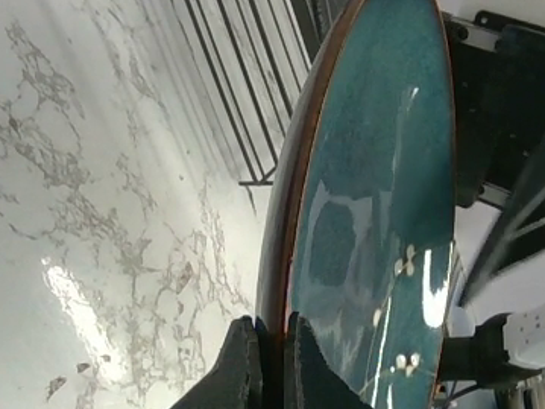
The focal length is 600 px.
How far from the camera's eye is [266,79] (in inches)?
22.19

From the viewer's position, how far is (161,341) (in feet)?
1.254

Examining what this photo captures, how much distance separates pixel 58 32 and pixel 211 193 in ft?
0.520

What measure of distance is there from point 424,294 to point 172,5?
0.973 ft

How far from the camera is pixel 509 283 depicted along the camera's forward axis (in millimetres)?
1073

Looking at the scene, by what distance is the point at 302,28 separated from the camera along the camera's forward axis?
39.2cm

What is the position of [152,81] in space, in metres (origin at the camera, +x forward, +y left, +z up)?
(0.420, 0.083, 0.084)

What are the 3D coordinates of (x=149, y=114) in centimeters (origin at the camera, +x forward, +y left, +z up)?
(41.1, 8.3, 6.0)

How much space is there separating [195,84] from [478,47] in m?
0.230

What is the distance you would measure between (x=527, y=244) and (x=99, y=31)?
0.283 m

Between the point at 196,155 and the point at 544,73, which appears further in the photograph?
the point at 196,155

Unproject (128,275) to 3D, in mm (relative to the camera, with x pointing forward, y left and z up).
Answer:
(367, 89, -44)

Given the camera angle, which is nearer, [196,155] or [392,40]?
[392,40]

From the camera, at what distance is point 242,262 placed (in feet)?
1.566

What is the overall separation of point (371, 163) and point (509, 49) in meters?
0.119

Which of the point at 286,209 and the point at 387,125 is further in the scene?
the point at 387,125

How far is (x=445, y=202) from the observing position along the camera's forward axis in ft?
0.935

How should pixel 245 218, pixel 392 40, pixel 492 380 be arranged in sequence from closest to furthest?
pixel 392 40
pixel 245 218
pixel 492 380

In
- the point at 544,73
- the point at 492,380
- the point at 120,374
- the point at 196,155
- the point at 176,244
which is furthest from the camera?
the point at 492,380

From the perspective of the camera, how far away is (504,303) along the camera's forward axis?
108.9 centimetres

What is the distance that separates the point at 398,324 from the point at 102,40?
0.256m

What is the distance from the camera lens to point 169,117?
16.87 inches

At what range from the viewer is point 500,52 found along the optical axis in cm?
29.0
